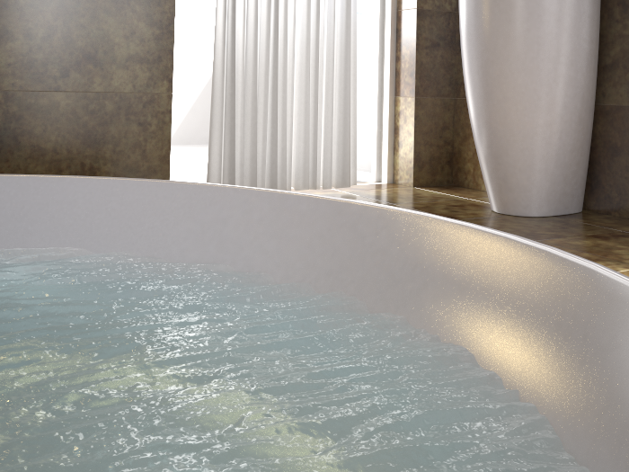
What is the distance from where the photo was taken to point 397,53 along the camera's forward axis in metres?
3.12

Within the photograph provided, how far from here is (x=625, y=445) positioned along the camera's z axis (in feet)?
2.21

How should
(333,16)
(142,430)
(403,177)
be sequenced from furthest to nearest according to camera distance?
1. (403,177)
2. (333,16)
3. (142,430)

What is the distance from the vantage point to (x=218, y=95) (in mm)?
2576

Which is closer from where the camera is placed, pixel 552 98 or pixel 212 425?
pixel 212 425

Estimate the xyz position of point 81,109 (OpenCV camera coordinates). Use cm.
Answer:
(-73, -39, 243)

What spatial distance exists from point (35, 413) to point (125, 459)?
13 cm

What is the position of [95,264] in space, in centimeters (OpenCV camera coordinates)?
(-36, 4, 135)

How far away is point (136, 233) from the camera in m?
1.45

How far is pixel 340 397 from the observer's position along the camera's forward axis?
2.75 ft

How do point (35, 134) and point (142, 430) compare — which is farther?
point (35, 134)

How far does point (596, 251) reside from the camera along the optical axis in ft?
6.48

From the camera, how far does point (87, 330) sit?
1024 mm

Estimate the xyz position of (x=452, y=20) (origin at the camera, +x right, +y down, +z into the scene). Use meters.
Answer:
(0.57, -0.87, 3.07)

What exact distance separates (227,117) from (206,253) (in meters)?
1.28

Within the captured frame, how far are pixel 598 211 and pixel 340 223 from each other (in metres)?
1.57

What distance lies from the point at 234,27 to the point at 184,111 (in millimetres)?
2669

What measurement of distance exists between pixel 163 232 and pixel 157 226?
0.02 m

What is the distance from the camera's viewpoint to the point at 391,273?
1159mm

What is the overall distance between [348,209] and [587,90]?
1396 mm

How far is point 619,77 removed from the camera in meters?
2.42

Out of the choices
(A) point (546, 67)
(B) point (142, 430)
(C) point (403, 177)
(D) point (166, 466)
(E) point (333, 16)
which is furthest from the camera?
(C) point (403, 177)

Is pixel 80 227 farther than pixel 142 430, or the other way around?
pixel 80 227
